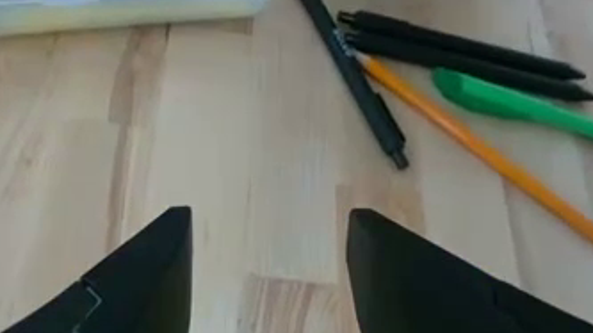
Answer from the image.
[request] If I'm looking through this camera, how far away is the point at (558, 184)?
[reply] 309 millimeters
[request] Quick one: depth of the point at (390, 273)?
[reply] 88 millimeters
[request] Between the point at (6, 194) and the point at (45, 177), how far is it?
[reply] 18 millimeters
[request] What's the z-distance of the point at (186, 182) from the camera?
[reply] 255 millimeters
[request] is the camera less than 200 millimeters away from the point at (50, 82)
[reply] Nope
[request] In the actual world, the point at (390, 273) is how far from the point at (50, 82)?
[reply] 220 millimeters
[request] Taking depth into account, what's the distance between the point at (558, 184) and the point at (186, 182)?
[reply] 187 millimeters
[request] Guess how far the point at (6, 194) is from the lens.
[reply] 231 millimeters
